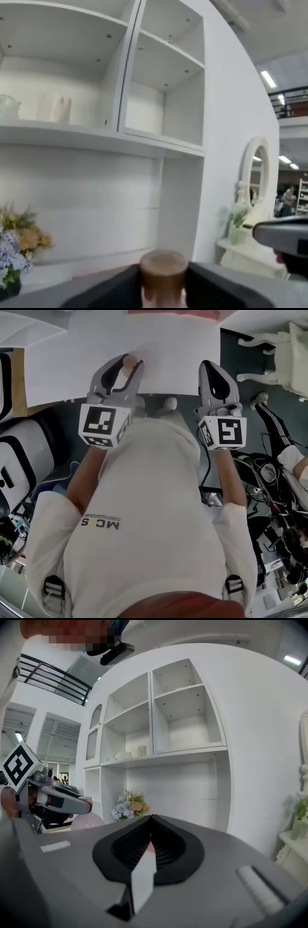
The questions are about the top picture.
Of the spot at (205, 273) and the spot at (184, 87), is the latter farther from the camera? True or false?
true
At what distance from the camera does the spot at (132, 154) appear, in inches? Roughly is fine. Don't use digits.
twenty-three inches
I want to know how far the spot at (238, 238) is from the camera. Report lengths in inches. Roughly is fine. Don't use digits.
thirty-two inches
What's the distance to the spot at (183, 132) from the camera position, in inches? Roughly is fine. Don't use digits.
twenty-two inches
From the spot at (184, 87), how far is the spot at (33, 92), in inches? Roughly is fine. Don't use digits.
twenty-one inches
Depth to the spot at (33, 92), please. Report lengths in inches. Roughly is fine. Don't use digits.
seventeen inches
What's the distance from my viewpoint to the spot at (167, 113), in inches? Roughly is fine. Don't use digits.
twenty-six inches
